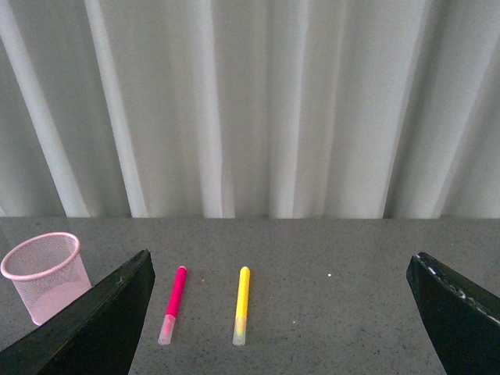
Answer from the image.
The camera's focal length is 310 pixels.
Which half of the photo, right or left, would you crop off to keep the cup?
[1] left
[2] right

[2]

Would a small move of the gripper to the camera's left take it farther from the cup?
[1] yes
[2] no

[2]

